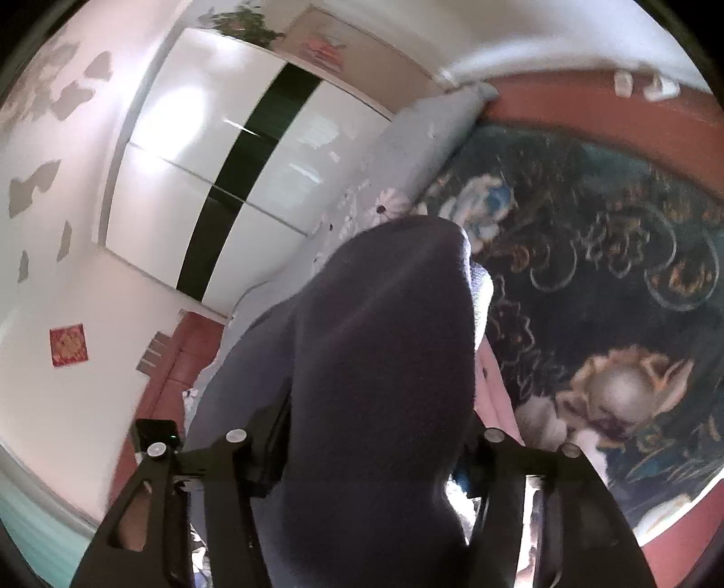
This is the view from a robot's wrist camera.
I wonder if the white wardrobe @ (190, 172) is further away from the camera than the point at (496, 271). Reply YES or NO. YES
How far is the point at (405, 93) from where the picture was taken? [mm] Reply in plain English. The point at (405, 93) is at a depth of 2338mm.
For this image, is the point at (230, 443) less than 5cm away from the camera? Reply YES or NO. NO
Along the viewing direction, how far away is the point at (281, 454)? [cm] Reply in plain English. The point at (281, 454) appears at a camera distance of 7.9cm.
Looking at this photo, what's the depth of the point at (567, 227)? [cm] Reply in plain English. The camera sees the point at (567, 227) at a depth of 24.4cm.
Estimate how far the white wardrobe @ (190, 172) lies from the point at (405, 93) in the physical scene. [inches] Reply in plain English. The point at (405, 93) and the white wardrobe @ (190, 172) sit about 92.0in from each other.
